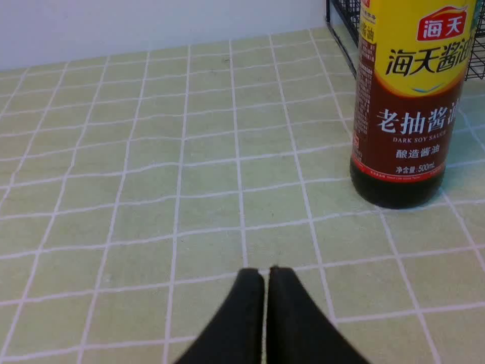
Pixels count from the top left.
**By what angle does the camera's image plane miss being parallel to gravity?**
About 41°.

